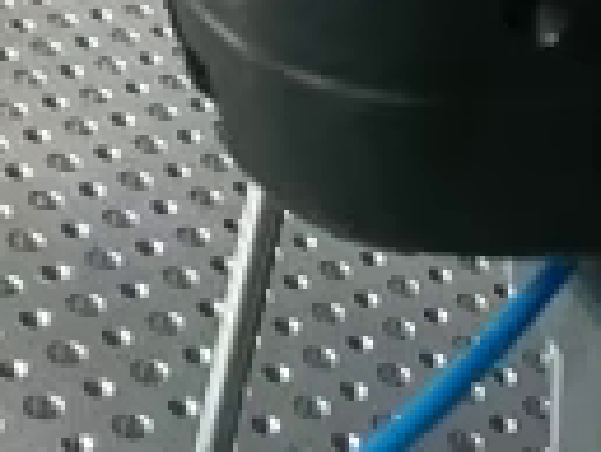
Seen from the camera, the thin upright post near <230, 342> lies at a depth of 29.1 centimeters.
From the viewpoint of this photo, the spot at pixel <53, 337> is 35.6 centimeters away.
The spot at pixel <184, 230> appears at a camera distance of 40.5 centimeters.
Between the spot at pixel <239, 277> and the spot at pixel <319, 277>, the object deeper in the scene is the spot at pixel <319, 277>.
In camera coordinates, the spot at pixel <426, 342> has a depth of 38.3 centimeters.
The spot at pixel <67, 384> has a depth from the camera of 34.3 centimeters.
